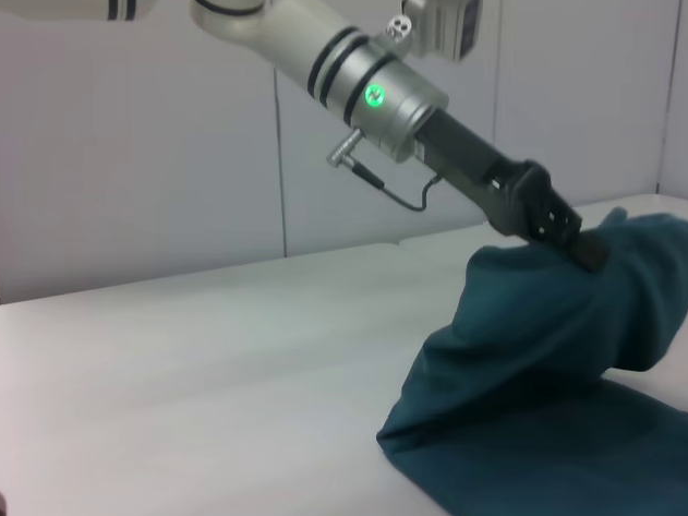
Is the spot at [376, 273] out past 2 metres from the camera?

No.

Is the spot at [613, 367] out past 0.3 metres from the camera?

Yes.

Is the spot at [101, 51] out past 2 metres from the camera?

No.

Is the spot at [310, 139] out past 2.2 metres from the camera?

No.

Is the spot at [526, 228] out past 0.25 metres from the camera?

Yes.

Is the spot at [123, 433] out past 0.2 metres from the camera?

Yes.

